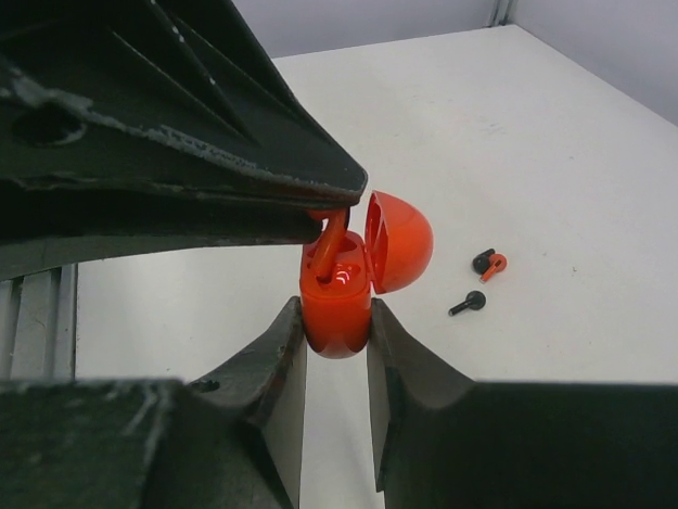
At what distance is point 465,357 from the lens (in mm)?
314

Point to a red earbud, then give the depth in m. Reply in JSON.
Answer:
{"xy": [328, 249], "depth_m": 0.124}

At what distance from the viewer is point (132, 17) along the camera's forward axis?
8.7 cm

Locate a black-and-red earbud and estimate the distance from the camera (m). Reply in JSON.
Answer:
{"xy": [487, 262], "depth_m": 0.366}

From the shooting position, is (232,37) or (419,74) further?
(419,74)

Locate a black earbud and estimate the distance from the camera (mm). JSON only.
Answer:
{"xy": [468, 304], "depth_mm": 336}

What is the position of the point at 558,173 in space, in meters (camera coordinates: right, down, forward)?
(0.242, -0.090, 0.461)

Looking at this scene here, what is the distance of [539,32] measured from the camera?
2.355 ft

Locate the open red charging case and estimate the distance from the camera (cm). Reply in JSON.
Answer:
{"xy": [340, 284], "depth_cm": 11.7}

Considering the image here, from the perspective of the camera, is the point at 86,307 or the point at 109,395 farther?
the point at 86,307

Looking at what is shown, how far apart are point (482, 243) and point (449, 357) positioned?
0.414ft

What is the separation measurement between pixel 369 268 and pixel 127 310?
282 mm

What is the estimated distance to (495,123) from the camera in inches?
20.60

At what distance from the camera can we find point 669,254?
1.261ft

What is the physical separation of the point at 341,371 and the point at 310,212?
203 mm

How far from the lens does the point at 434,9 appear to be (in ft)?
2.463

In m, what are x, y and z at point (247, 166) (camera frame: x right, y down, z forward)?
(-0.020, -0.019, 0.093)

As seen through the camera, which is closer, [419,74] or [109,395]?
[109,395]

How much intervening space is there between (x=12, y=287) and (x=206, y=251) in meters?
0.161

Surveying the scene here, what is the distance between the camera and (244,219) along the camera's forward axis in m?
0.115

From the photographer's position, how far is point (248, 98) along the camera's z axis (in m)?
0.109
